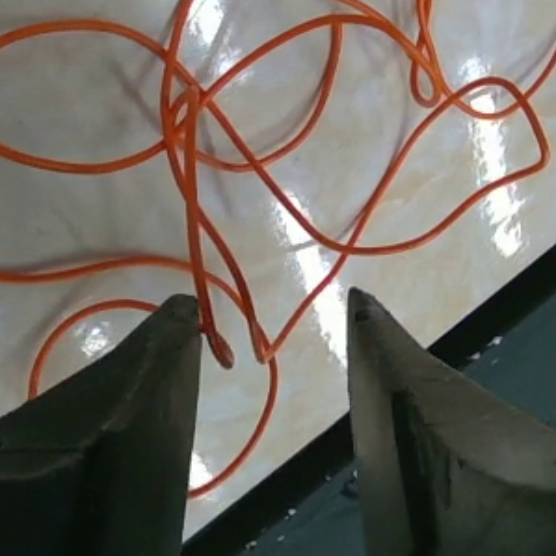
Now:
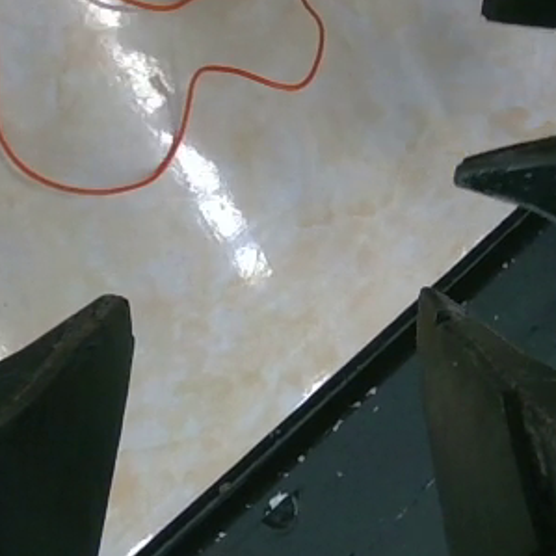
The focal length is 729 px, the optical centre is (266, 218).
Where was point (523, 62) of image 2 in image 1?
out of view
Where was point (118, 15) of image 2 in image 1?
out of view
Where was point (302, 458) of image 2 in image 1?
hidden
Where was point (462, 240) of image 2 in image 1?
out of view
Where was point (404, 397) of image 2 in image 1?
[528, 347]
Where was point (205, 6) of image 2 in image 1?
out of view
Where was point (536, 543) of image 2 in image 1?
on the gripper
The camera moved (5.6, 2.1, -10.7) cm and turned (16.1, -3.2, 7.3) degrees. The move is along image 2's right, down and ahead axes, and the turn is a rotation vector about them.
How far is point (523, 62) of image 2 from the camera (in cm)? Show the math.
Match in image 1: out of view, so can't triangulate
Estimated depth: about 37.1 cm
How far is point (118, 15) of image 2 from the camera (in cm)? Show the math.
Match in image 1: out of view, so can't triangulate
Estimated depth: about 26.4 cm
